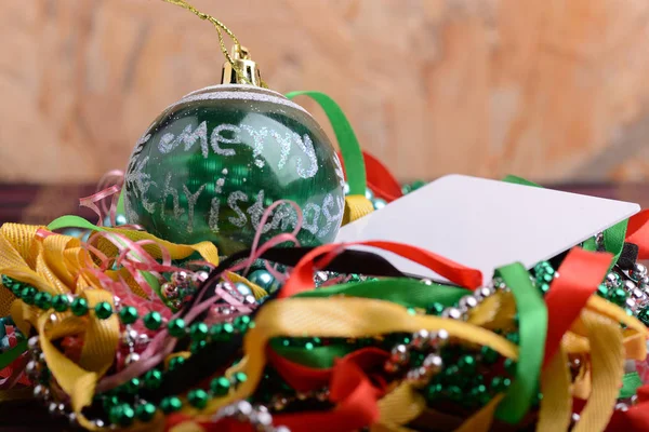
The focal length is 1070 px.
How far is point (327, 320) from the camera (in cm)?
25.7
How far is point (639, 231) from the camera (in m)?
0.372
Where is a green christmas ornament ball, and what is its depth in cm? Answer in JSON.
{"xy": [235, 171], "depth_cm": 32.3}
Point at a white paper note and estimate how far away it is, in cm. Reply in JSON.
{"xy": [486, 223], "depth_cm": 35.9}
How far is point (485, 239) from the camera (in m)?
0.344
